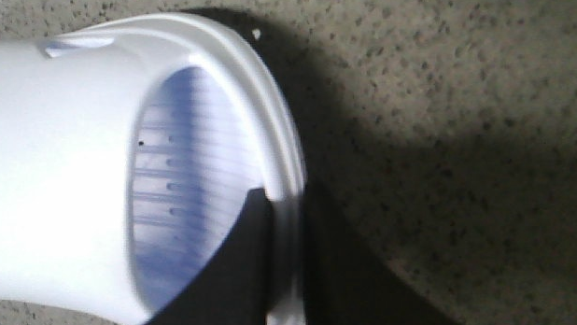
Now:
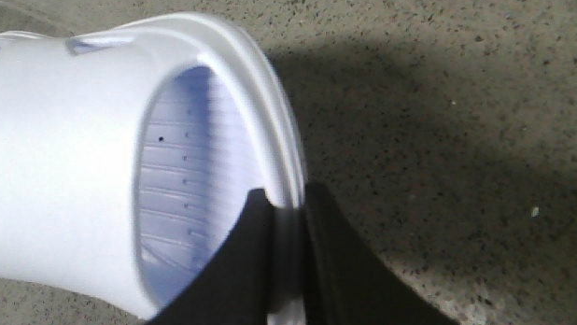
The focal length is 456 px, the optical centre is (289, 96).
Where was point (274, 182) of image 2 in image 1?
moved
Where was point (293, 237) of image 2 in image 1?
on the gripper
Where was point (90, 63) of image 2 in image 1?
moved
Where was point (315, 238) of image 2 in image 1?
on the gripper
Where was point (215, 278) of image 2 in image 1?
on the gripper
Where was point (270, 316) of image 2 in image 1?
on the gripper
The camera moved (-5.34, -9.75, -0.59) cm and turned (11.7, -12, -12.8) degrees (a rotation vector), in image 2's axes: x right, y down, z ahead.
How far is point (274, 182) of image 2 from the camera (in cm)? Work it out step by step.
In image 1: it moved, so can't triangulate
Estimated depth: about 10.6 cm
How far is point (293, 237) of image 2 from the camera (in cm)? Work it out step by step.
In image 1: it moves with the camera, so can't triangulate
Estimated depth: about 9.8 cm
